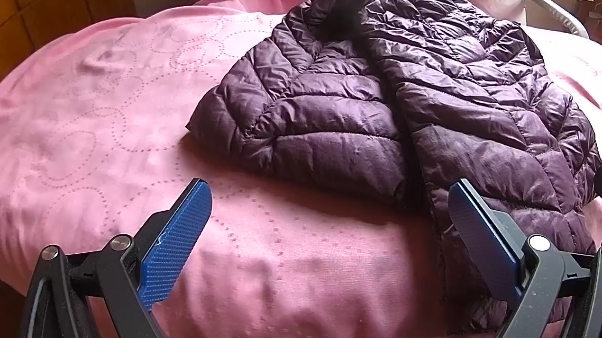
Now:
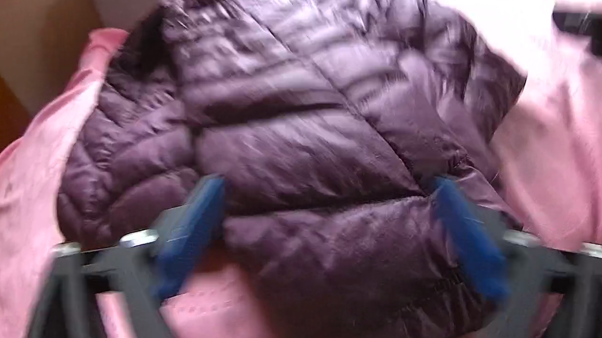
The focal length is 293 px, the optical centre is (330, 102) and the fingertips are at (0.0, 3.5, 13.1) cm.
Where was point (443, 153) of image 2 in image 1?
[573, 196]
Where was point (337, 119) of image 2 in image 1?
[525, 154]
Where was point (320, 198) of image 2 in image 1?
[510, 196]
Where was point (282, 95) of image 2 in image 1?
[494, 124]
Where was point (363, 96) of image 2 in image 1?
[537, 148]
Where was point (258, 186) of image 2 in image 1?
[474, 175]
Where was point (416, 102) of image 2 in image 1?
[563, 164]
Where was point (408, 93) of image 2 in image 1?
[560, 158]
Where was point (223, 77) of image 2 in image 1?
[441, 87]
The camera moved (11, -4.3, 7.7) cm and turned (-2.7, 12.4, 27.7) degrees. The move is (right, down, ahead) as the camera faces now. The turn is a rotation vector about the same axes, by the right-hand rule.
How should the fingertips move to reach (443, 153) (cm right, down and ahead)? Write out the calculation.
Same point in image 1: (573, 196)
Lens distortion: too large to triangulate
Depth by eye ≈ 12.7 cm
Right of the camera ≈ 5.2 cm
Down from the camera ≈ 2.4 cm
From the fingertips = (right, down, depth) - fingertips = (5.2, 2.4, 12.7) - (0.0, 3.5, 13.1) = (5.2, -1.1, -0.4) cm
Between the fingers? no
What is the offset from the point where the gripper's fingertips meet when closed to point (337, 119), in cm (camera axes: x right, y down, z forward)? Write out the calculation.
Same point in image 1: (525, 154)
Lens distortion: too large to triangulate
Depth by eye ≈ 14.8 cm
Right of the camera = (x - centre x) · depth / focal length = (337 - 330) · 14.8 / 293 = 0.4 cm
Down from the camera = (y - centre y) · depth / focal length = (119 - 102) · 14.8 / 293 = 0.9 cm
From the fingertips = (right, down, depth) - fingertips = (0.4, 0.9, 14.8) - (0.0, 3.5, 13.1) = (0.4, -2.6, 1.7) cm
Between the fingers? no
